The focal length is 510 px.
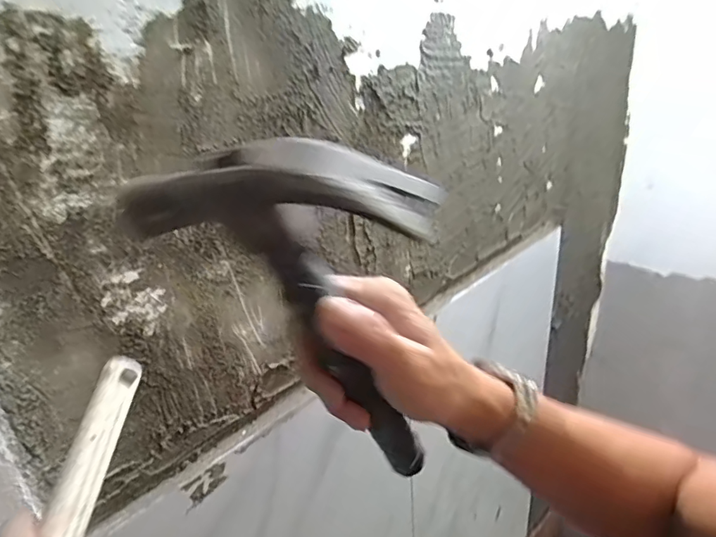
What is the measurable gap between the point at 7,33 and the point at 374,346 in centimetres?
26.6

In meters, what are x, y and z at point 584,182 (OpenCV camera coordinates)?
(0.408, -0.157, 0.957)

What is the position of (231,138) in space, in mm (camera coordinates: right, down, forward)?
(-100, -102, 389)

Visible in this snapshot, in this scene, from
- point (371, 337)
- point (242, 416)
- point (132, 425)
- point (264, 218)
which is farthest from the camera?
point (242, 416)

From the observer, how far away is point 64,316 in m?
0.328

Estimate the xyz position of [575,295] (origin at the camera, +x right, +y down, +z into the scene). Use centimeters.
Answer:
(45.4, 5.7, 110.9)

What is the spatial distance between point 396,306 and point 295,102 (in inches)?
8.95

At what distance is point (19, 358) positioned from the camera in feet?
1.029

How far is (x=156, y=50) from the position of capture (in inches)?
13.01

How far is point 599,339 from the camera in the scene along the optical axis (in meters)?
1.123

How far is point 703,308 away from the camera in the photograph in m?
1.014

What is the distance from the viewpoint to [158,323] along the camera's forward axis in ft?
1.260

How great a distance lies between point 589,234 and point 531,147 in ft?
1.265

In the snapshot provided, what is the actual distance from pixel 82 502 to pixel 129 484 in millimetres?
177

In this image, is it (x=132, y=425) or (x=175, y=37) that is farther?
(x=132, y=425)

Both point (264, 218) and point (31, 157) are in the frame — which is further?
point (31, 157)

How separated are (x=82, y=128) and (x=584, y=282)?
1016mm

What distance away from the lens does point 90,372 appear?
35.0 cm

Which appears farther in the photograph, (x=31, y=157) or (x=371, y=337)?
(x=31, y=157)

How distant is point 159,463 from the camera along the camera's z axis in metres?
0.414

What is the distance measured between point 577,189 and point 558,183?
2.86 inches

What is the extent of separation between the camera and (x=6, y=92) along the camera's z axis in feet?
0.894

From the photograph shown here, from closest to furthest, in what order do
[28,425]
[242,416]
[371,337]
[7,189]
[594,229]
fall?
[371,337]
[7,189]
[28,425]
[242,416]
[594,229]
